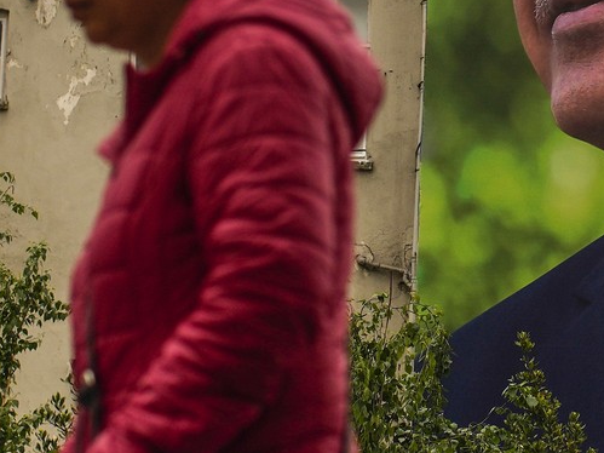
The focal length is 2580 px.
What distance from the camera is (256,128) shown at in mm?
3637

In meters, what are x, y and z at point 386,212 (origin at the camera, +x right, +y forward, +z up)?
(1.11, 33.72, 0.18)

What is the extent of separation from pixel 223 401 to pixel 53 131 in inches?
1213

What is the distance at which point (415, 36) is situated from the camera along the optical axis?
34.1 metres

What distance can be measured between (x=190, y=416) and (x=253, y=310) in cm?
17

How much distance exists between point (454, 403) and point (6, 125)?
23.5 ft

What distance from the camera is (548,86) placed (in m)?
33.2

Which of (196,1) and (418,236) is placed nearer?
(196,1)

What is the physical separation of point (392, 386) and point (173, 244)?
2172cm

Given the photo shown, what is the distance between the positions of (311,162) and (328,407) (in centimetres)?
36

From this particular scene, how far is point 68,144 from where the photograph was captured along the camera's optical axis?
34.1m

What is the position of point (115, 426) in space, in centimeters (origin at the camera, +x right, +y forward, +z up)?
(-26, 363, -28)

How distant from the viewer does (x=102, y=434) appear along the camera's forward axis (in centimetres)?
371

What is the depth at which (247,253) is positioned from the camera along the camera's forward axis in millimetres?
3569

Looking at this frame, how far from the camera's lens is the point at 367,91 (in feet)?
12.8

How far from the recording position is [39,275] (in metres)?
26.9

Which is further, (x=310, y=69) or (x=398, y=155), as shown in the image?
(x=398, y=155)

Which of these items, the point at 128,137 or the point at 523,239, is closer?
the point at 128,137

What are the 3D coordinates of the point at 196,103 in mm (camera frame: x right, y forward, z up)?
(-152, 3717, 178)

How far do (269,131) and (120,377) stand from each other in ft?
1.51

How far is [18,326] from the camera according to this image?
2599 cm
